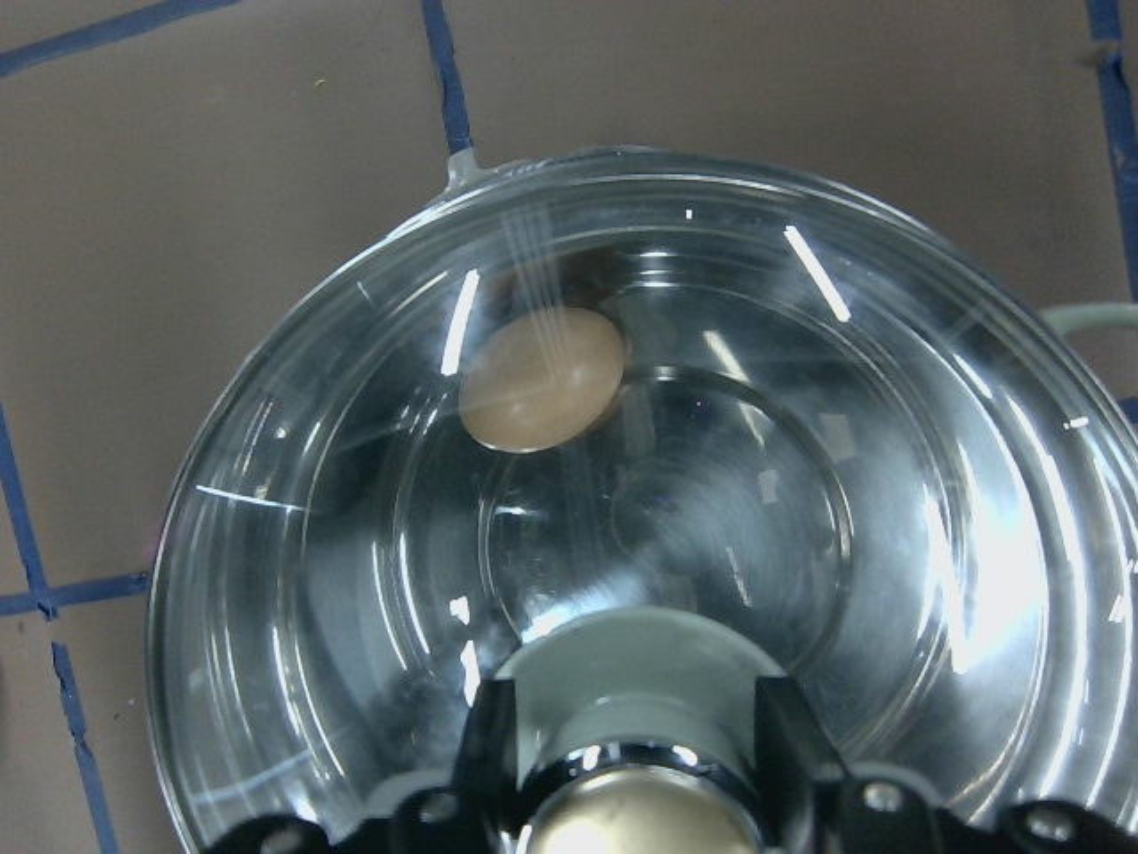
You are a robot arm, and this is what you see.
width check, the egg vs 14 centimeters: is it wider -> no
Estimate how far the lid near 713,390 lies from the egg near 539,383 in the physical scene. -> approx. 6.0 centimeters
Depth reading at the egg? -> approx. 26.9 centimeters
